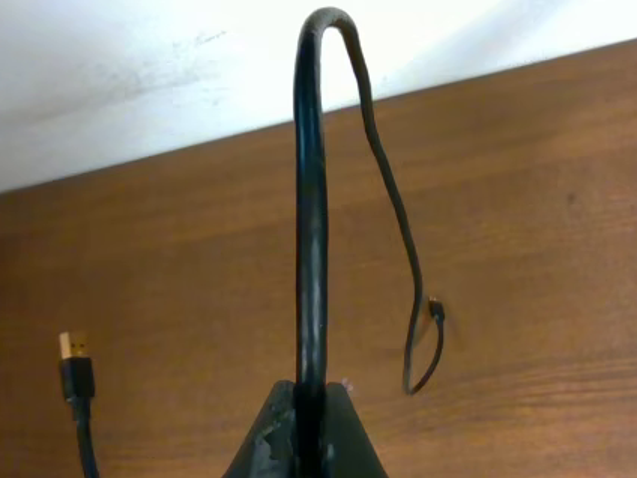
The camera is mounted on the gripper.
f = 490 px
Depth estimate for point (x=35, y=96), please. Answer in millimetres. 595 millimetres
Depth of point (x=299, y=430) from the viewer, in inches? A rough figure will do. 3 inches
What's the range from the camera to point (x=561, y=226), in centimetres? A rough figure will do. 55 centimetres
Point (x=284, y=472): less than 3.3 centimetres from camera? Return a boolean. false
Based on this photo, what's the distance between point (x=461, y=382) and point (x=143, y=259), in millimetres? 430 millimetres
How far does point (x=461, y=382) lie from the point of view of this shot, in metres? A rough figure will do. 0.51 metres
